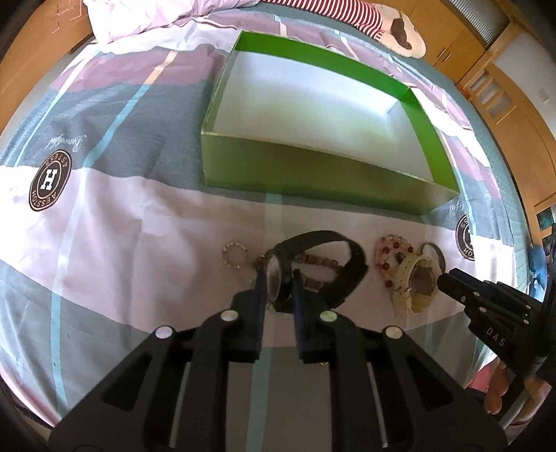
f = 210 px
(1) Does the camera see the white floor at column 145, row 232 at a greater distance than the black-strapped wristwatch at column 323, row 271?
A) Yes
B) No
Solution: B) No
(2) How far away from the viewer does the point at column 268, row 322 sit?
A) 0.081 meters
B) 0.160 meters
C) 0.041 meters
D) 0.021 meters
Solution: B) 0.160 meters
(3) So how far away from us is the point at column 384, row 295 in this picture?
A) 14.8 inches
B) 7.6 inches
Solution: B) 7.6 inches
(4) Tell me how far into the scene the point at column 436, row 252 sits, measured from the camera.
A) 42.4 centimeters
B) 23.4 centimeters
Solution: B) 23.4 centimeters
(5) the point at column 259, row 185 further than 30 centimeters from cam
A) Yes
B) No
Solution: B) No
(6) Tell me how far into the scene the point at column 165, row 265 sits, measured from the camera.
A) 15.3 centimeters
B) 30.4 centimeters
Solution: A) 15.3 centimeters
